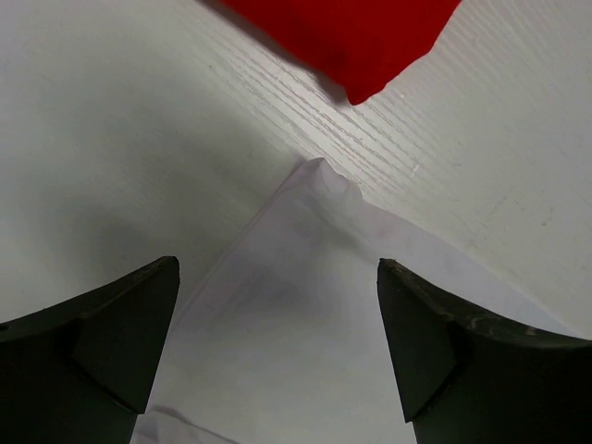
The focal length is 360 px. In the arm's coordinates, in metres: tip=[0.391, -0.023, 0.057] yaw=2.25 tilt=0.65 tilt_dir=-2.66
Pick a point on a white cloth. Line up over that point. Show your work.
White cloth: pixel (276, 356)
Spot straight below the gripper: (267, 236)
Error right in the picture ~ 0.005 m
Error up in the picture ~ -0.076 m
Picture right, in the arm's axes = (cos(yaw), sin(yaw)) = (cos(2.25), sin(2.25)) = (-0.628, 0.778)
Picture up, in the arm's axes = (-sin(yaw), cos(yaw)) = (-0.778, -0.628)
Move = error right * picture right + error up * picture up = 0.005 * (-0.628, 0.778) + (-0.076) * (-0.778, -0.628) = (0.056, 0.052) m
New position = tip + move = (0.391, -0.023) + (0.056, 0.052) = (0.447, 0.029) m
Distance to move = sqrt(0.056**2 + 0.052**2) = 0.076 m
Lined up already (within 0.02 m)? 0.076 >= 0.02, so no
